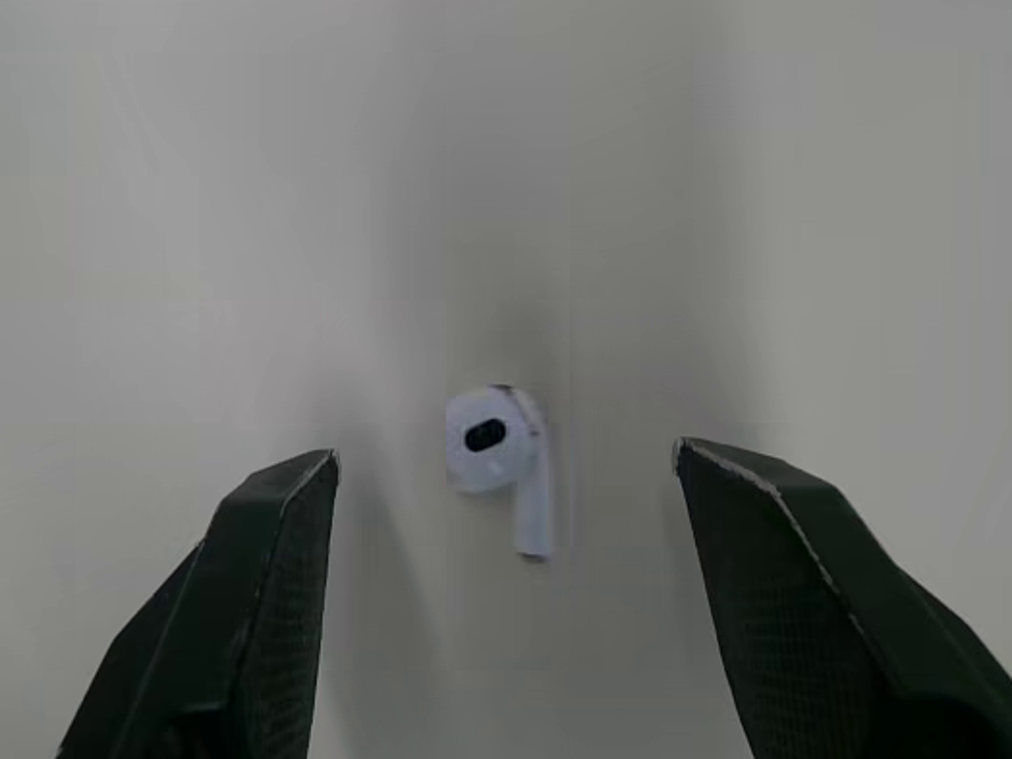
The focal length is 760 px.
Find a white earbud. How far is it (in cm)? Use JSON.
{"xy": [495, 425], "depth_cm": 11.3}
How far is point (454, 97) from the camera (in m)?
0.106
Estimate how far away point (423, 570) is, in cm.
12.0
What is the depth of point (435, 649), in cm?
12.2
